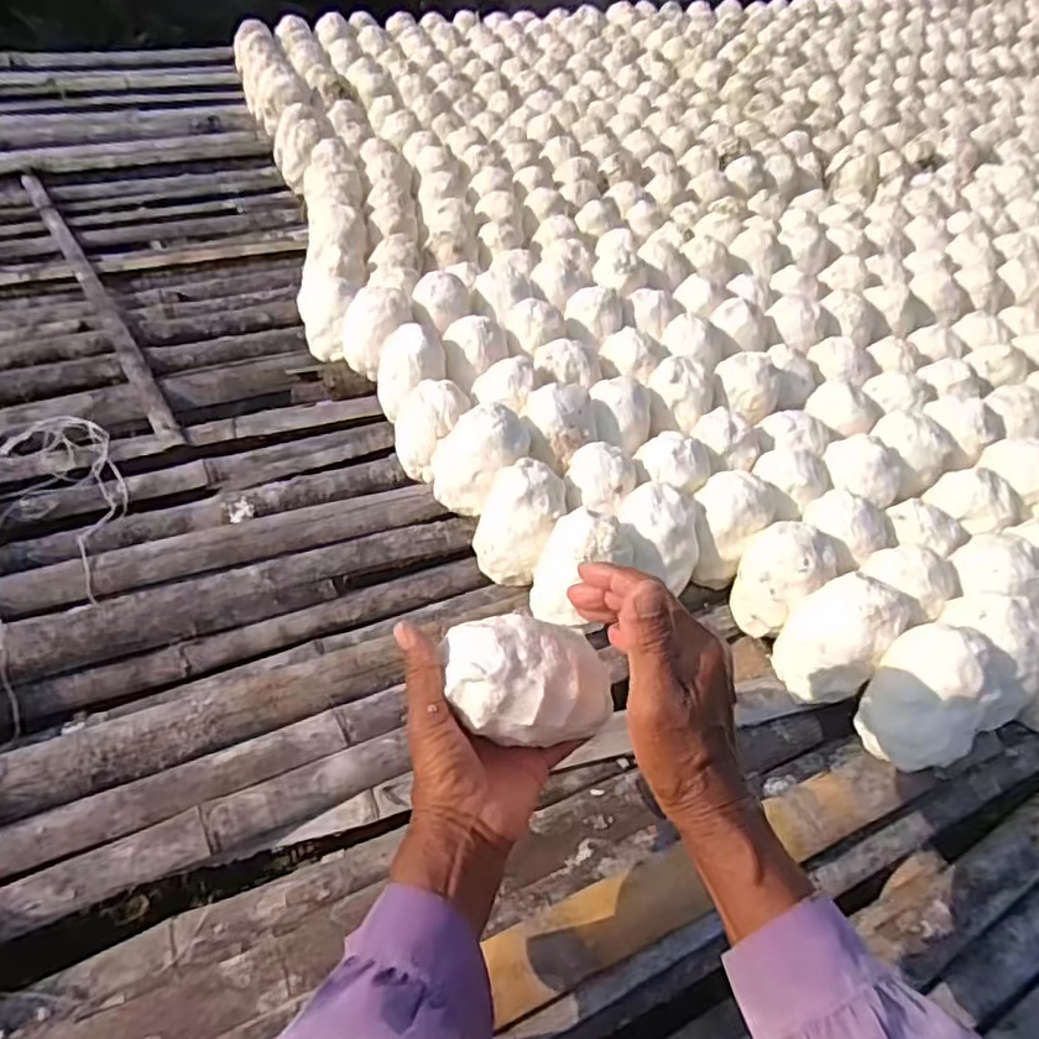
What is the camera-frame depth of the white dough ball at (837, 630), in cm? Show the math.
Edges: (886, 584), (789, 694)
Physical size parallel to the image plane ≈ 12.4 cm
Size in pixels = √((886 - 789)² + (694 - 584)²) = 147 px
Focal length ≈ 740 px
Depth = focal length · physical size / size in pixels = 740 · 12.4 / 147 = 62.4 cm
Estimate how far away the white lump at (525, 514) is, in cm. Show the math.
Edges: (545, 464), (489, 579)
Physical size parallel to the image plane ≈ 12.2 cm
Size in pixels = √((545 - 489)² + (579 - 464)²) = 128 px
Depth = focal length · physical size / size in pixels = 740 · 12.2 / 128 = 70.5 cm
